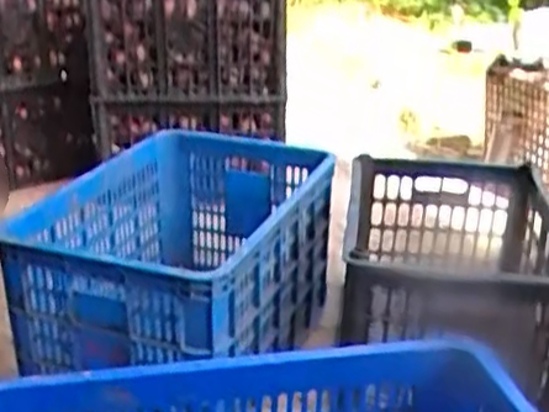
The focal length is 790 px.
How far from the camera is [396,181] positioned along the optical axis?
1.494 metres

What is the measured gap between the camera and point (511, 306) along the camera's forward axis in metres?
1.147

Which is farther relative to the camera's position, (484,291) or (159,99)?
(159,99)

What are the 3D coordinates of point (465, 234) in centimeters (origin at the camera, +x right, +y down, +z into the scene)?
(39.4, 6.0, 164.2)

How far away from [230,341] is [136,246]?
442 mm

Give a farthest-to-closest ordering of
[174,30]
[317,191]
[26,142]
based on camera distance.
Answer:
[26,142] > [174,30] > [317,191]

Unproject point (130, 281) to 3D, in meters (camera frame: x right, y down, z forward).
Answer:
(-0.190, 0.100, 1.041)

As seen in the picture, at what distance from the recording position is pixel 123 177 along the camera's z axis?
1.448m

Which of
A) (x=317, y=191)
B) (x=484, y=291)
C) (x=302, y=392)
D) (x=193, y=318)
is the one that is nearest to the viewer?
(x=302, y=392)

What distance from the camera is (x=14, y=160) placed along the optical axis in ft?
6.528

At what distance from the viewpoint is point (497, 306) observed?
116.3cm

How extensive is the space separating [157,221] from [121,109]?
403mm

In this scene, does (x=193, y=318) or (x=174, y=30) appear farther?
(x=174, y=30)

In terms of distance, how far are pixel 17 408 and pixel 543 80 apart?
132.9 centimetres

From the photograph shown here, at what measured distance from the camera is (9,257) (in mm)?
1107

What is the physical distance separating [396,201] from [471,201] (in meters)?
0.145

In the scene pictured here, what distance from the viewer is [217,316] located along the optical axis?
1.009 m

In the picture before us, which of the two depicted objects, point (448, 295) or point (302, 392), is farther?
point (448, 295)

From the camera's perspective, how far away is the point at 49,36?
1925 mm

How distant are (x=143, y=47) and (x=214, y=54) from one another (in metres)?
0.172

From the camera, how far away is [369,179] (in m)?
1.496

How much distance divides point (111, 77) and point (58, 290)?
832mm

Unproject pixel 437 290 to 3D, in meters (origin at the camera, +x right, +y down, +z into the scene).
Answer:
(0.256, 0.133, 1.250)
